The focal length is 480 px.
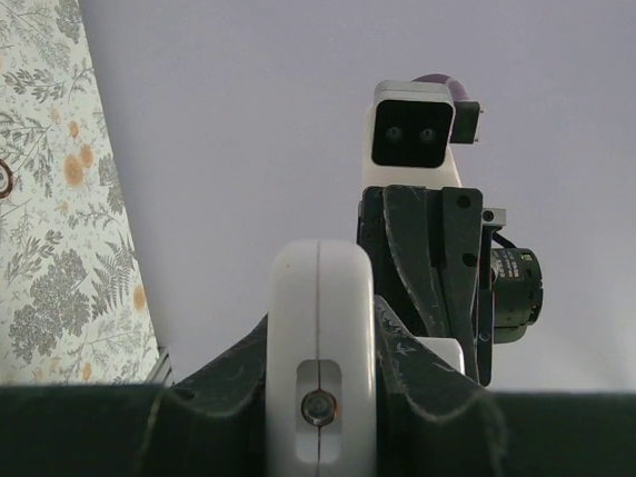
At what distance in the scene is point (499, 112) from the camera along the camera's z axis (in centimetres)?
68.3

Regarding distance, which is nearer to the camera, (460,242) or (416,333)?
(416,333)

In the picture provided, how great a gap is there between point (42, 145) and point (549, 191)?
68.6 centimetres

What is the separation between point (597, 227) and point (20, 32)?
31.91 inches

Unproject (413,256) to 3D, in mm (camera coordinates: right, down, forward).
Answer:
(44, 8, 221)

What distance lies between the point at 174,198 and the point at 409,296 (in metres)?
0.62

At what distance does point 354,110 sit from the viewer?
0.70 meters

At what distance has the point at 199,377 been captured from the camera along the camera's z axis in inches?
3.27

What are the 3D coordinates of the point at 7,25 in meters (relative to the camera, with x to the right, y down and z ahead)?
(-0.322, -0.221, 0.509)

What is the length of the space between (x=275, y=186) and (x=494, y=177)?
33.6cm

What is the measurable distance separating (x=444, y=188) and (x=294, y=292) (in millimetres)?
184

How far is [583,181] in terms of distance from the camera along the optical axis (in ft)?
2.31

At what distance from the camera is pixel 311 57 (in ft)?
2.23

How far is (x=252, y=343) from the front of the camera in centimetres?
10.0

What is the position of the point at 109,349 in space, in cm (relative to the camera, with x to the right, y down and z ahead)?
(-28.6, 15.3, 66.6)

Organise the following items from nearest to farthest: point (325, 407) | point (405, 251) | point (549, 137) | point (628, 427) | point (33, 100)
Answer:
1. point (628, 427)
2. point (325, 407)
3. point (405, 251)
4. point (33, 100)
5. point (549, 137)

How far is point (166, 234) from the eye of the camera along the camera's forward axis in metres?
0.78

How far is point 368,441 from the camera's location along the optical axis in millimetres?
67

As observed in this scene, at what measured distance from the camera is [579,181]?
705 mm

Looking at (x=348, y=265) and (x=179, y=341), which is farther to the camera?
(x=179, y=341)

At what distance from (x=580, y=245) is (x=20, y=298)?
76.4cm

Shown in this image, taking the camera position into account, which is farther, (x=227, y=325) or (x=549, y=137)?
(x=227, y=325)

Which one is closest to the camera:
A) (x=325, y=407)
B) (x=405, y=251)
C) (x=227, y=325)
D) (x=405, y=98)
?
(x=325, y=407)
